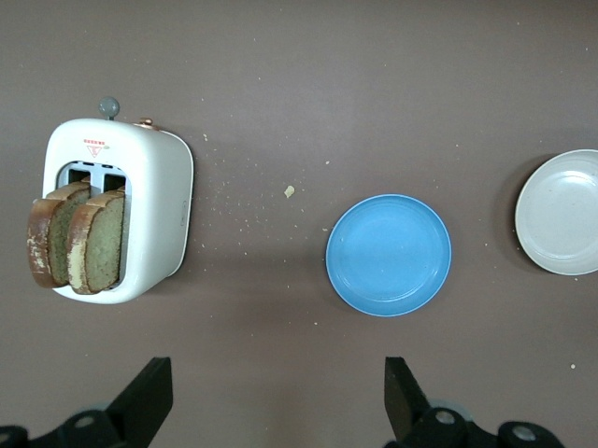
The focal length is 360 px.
[request] Scanning sideways across the image, starting from which edge, right or left, would the blue plate at (389, 245) turn up sooner?
[reply] Right
[request] If one arm comes in from the left edge of the photo and another from the right, which arm is farther from the blue plate at (389, 245), left or right?
[reply] Left
